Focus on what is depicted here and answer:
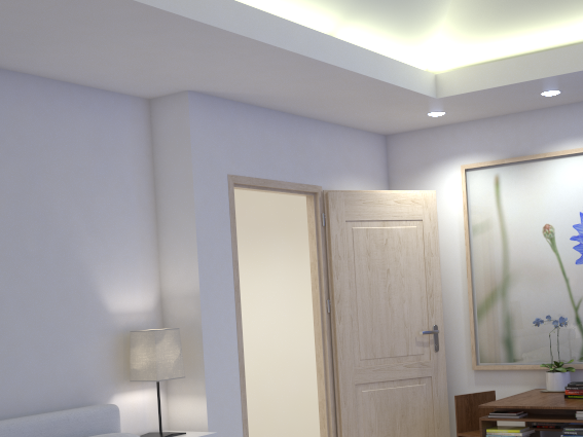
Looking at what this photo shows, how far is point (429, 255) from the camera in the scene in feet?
20.9

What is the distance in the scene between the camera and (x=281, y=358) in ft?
24.3

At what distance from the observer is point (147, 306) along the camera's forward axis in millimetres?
5210

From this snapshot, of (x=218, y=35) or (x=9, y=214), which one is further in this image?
(x=9, y=214)

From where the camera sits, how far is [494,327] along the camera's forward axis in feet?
20.6

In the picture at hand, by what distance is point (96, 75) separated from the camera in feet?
15.9

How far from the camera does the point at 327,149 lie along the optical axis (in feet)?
20.5

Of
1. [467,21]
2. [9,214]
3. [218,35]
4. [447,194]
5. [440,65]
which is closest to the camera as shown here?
[218,35]

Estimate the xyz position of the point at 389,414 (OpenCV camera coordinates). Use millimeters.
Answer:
(666, 1343, 6120)

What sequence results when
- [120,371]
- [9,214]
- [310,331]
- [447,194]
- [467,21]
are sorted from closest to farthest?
[9,214]
[120,371]
[467,21]
[447,194]
[310,331]

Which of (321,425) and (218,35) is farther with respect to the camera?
(321,425)

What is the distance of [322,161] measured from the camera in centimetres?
620

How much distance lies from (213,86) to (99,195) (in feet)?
2.84

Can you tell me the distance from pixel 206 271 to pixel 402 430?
195cm

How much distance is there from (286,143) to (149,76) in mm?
1247

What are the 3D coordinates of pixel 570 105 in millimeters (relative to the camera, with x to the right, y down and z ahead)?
(1854, -754, 6024)

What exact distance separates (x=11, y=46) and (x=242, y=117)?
1.61 metres

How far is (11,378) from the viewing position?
4.46m

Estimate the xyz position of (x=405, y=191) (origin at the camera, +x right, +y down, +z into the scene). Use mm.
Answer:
(800, -187, 6381)

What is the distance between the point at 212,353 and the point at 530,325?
90.1 inches

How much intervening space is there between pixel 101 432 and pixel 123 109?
179 centimetres

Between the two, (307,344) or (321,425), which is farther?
(307,344)

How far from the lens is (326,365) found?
6.02 meters
